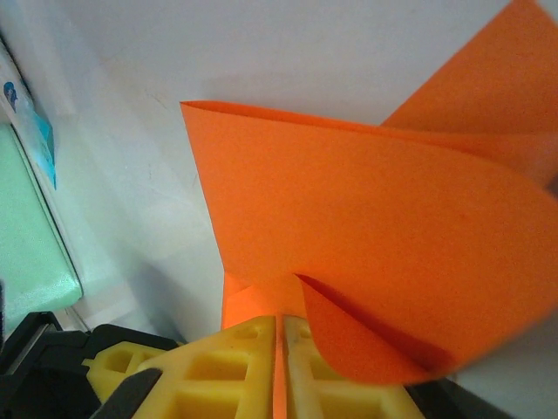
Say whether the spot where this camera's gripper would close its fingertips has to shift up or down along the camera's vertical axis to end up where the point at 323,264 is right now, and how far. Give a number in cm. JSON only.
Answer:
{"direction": "up", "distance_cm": 2.2}

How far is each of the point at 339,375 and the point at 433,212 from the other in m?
0.033

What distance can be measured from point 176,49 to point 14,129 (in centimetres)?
39.4

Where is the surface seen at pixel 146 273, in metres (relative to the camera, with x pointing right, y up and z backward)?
(-0.069, -0.034, -0.180)

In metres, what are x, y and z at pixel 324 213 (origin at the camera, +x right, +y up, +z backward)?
(0.009, -0.001, -0.068)

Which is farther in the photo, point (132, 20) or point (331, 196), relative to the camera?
point (132, 20)

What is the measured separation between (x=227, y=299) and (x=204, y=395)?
0.052 metres

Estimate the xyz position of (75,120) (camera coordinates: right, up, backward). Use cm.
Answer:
(-11.1, 4.9, -18.6)

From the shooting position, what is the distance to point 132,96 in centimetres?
12.1

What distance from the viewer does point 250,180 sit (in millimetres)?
82

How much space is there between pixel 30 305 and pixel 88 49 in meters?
0.329

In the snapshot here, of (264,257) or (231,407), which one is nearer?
(231,407)

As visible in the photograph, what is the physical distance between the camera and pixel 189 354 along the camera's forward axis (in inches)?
2.73

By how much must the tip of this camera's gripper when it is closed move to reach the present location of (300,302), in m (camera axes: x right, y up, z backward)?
(0.004, 0.011, 0.010)

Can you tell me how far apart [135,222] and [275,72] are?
0.403 feet

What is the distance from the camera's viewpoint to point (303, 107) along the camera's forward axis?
0.066 m

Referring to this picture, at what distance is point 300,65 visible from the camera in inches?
2.48

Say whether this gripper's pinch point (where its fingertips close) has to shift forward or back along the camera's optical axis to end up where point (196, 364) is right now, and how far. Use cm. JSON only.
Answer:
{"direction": "back", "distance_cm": 2.5}

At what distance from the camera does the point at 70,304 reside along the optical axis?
39.9 cm

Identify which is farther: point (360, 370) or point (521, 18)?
point (360, 370)

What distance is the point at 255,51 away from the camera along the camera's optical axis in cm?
7.0

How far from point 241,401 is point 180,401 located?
0.038 ft

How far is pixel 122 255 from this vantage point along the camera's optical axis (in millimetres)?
204

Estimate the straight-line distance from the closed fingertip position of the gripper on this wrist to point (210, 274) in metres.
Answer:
0.038

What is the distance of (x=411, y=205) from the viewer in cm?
5.4

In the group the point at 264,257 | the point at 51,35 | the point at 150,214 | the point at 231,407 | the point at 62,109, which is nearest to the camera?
the point at 231,407

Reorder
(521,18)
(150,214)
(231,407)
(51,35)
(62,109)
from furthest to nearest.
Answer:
(62,109)
(51,35)
(150,214)
(231,407)
(521,18)
